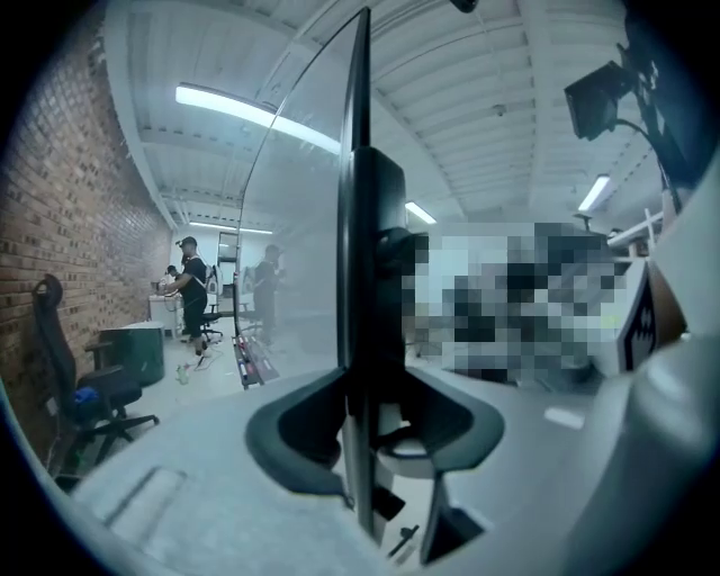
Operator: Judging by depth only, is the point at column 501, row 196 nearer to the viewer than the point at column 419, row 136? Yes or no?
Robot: No.
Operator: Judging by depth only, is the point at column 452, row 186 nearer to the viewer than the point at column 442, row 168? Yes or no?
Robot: No.
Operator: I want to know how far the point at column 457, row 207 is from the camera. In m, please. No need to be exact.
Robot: Around 3.0 m.
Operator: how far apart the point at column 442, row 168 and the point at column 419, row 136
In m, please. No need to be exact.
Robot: Around 0.7 m.
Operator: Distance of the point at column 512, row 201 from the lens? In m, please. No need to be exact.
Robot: Around 2.4 m.
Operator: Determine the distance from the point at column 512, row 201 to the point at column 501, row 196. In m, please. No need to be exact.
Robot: Around 0.4 m.
